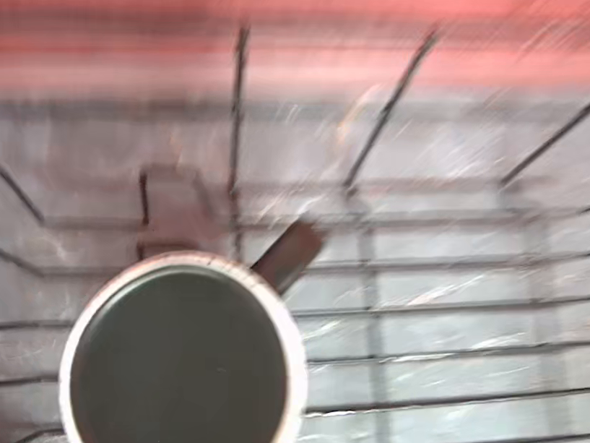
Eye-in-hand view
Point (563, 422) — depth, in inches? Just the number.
12.4
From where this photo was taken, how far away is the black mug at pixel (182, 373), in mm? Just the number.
164
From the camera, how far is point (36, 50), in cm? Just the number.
30.0
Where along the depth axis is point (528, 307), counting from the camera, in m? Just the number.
0.329
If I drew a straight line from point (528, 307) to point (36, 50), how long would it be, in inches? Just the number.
13.7
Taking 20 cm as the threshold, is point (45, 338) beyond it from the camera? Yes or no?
yes
